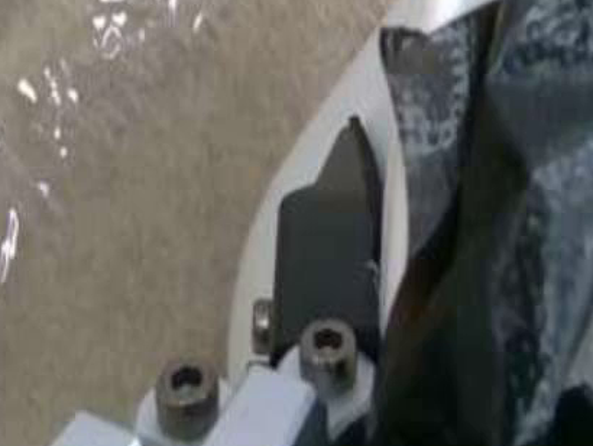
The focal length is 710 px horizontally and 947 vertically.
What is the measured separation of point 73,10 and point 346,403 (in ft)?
0.97

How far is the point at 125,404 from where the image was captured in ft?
1.07

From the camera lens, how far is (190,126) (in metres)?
0.37

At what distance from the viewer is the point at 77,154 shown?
341 millimetres

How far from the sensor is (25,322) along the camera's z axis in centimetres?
31.8

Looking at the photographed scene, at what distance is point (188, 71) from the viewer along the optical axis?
1.218 ft

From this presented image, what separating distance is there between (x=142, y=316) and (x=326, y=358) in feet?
0.82

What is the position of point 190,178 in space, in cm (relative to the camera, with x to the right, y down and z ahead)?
(-5.3, -1.7, 36.1)

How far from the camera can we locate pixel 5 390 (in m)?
0.31

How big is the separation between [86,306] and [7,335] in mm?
34

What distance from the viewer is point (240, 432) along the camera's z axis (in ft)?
0.28

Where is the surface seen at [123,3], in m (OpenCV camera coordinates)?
(-0.089, -0.085, 0.364)

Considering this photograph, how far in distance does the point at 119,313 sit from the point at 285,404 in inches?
10.20

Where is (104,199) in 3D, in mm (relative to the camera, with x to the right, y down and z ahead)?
(-92, -9, 342)

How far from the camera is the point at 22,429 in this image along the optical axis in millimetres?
310

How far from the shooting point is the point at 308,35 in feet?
1.33
